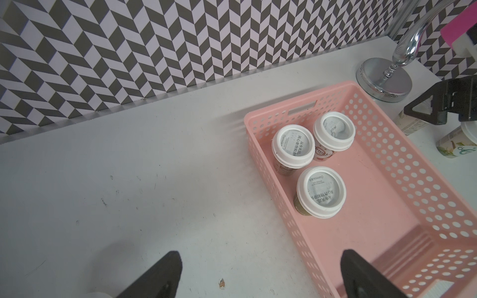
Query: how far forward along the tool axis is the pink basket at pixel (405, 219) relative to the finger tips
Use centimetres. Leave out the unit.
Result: 17.0
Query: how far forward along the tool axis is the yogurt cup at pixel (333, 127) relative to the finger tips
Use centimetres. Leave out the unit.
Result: 24.1
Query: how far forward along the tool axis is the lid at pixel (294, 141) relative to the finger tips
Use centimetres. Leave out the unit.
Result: 20.5
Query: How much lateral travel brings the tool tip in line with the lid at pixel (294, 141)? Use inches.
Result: 2.9 to the right
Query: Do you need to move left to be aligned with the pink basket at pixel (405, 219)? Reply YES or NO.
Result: NO
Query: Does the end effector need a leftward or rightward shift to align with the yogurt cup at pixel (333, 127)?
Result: right
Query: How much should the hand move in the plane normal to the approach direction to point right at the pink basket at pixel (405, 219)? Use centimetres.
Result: 29.0 to the right, then 15.1 down
